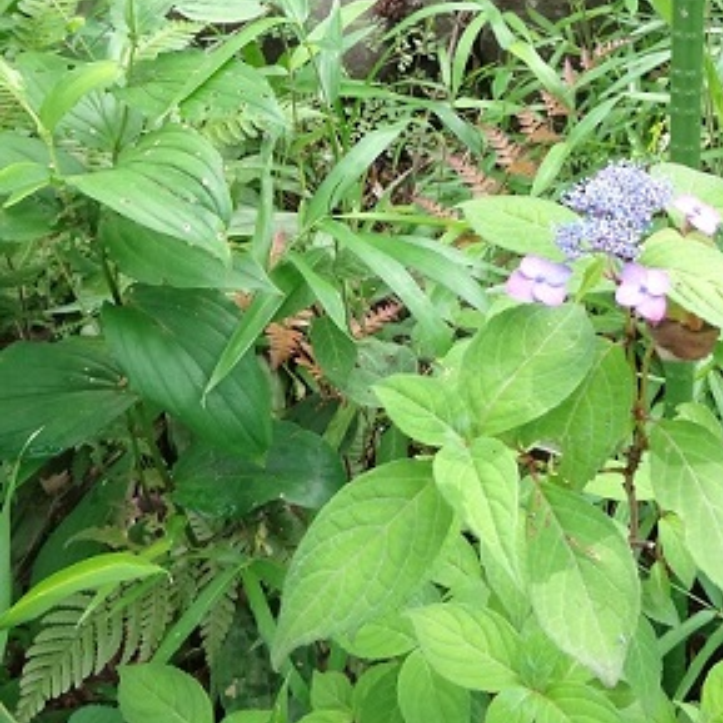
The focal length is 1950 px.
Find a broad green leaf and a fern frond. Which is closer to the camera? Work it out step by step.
Broad green leaf: at (364, 554), depth ≈ 87.6 cm
Fern frond: at (68, 651), depth ≈ 112.0 cm
Comparison: 87.6 < 112.0
Closer: broad green leaf
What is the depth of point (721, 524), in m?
0.907
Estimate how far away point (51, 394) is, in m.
1.077
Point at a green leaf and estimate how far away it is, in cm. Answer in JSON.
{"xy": [581, 581], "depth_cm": 87.4}
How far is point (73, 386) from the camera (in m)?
1.086
